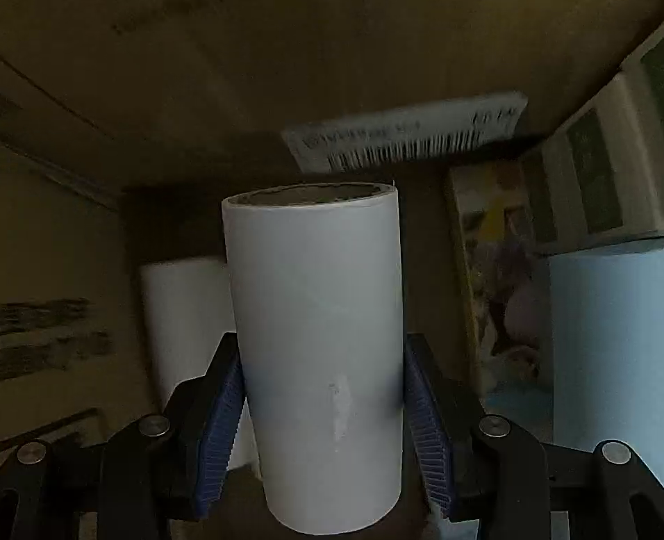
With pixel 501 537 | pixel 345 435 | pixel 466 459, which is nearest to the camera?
pixel 501 537

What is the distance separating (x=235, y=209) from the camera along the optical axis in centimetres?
9.3

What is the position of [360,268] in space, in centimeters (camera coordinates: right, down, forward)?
(0.6, 0.0, 9.4)

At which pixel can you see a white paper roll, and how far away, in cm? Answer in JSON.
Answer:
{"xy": [315, 354], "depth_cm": 9.5}

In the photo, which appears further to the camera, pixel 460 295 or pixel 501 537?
pixel 460 295

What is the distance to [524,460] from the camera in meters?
0.067

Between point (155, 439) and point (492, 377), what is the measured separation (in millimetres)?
172

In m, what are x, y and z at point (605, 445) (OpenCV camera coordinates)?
(0.055, 0.037, 0.068)

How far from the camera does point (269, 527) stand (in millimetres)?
223

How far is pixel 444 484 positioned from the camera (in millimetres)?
72

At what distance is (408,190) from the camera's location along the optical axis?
0.208 m

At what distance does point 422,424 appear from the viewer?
92 millimetres

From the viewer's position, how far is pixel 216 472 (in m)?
0.078

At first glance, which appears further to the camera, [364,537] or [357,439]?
[364,537]

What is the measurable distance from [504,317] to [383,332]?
0.403 ft

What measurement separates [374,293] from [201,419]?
47 mm

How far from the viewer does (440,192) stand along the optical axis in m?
0.206

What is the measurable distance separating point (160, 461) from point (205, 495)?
0.011m
